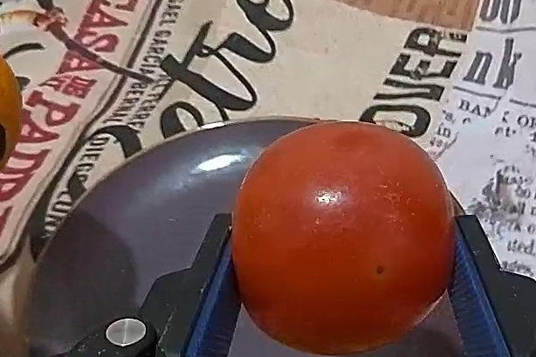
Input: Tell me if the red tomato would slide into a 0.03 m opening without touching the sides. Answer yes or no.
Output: No
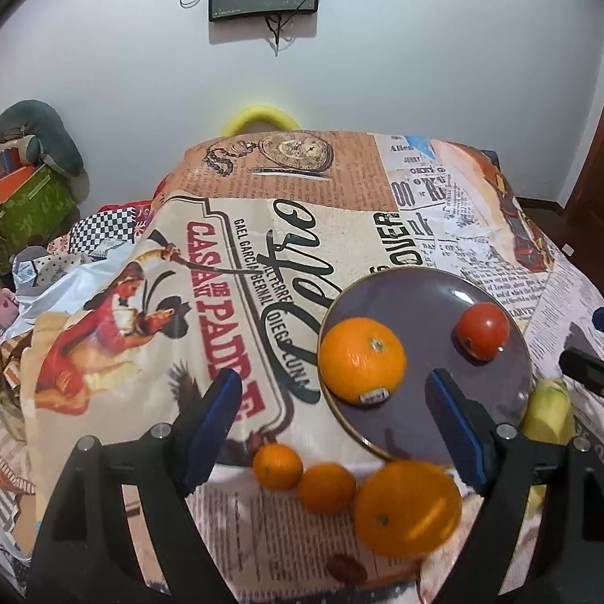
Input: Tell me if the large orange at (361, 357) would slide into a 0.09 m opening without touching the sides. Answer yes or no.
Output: Yes
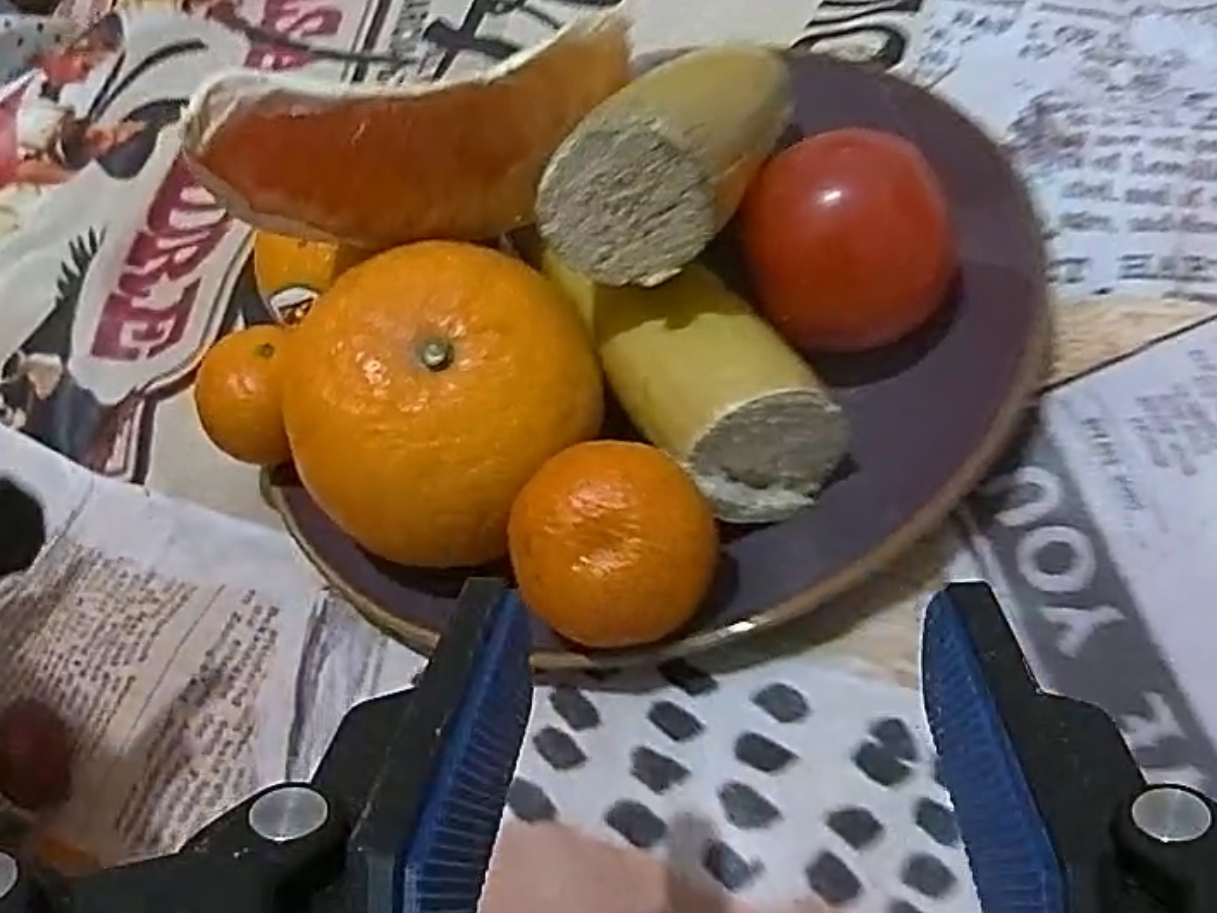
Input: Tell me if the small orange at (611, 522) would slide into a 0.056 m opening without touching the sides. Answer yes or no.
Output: Yes
